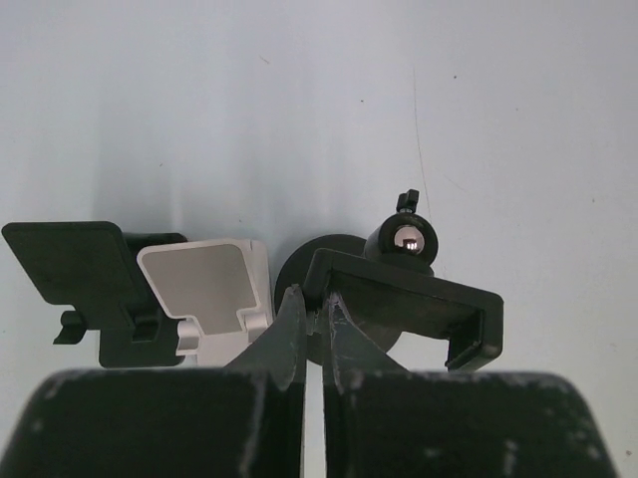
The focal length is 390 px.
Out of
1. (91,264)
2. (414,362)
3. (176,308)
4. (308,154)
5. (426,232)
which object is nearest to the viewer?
(426,232)

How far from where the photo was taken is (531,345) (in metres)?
0.336

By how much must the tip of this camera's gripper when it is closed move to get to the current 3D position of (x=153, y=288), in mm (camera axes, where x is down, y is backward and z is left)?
(12, -98, 106)

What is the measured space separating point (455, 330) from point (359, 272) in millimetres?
48

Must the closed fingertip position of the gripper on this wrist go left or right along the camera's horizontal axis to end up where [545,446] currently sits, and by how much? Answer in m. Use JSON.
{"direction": "right", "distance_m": 0.019}

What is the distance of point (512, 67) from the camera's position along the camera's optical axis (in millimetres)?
383

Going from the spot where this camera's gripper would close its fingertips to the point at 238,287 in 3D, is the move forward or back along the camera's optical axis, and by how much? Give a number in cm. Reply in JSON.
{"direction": "forward", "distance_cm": 10.6}

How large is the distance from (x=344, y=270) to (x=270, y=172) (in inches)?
9.52

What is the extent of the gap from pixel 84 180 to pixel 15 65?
14.3cm

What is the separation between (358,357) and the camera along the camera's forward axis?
0.272 feet

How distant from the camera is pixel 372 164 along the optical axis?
1.195ft

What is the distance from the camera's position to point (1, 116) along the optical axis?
37.0cm

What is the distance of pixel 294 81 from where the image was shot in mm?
379

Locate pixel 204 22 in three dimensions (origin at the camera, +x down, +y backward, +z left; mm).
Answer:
(-222, -389, 119)

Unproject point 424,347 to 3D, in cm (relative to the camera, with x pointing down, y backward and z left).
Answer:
(9.0, -33.5, -8.8)

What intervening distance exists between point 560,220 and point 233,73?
0.340m

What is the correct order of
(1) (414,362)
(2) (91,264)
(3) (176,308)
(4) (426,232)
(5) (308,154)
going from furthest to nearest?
1. (5) (308,154)
2. (1) (414,362)
3. (3) (176,308)
4. (2) (91,264)
5. (4) (426,232)

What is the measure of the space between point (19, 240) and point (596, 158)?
0.467 m

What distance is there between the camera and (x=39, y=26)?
387 millimetres

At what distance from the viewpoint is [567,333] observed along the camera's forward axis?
33.8cm

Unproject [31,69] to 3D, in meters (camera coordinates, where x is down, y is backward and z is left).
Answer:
(-0.170, -0.379, 0.286)

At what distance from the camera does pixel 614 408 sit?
327 mm

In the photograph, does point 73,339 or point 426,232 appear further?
point 73,339

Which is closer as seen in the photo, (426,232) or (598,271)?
(426,232)

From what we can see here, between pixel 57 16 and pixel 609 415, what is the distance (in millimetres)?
635

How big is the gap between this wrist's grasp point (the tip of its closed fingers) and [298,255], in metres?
0.189

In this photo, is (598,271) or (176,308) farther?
(598,271)
